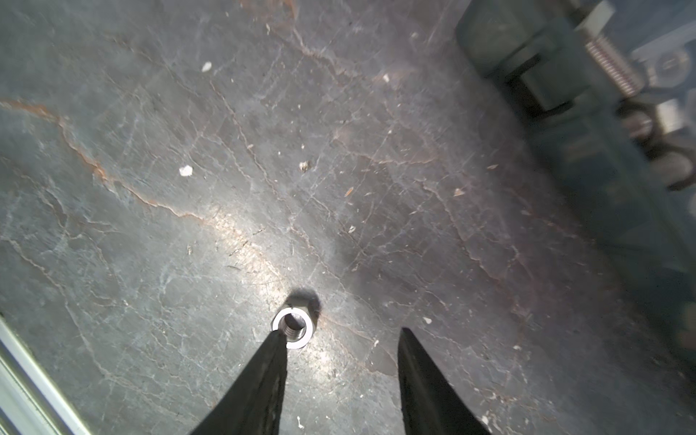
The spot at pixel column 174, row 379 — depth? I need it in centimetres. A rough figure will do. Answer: Roughly 16 cm
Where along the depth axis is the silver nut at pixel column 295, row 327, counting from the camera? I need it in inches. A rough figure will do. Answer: Roughly 6 in
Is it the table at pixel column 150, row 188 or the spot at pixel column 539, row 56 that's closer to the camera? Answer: The spot at pixel column 539, row 56
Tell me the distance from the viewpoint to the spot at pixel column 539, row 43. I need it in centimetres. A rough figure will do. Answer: Roughly 10 cm
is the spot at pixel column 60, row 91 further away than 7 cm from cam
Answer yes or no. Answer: Yes
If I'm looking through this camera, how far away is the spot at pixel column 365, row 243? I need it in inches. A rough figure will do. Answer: Roughly 6 in
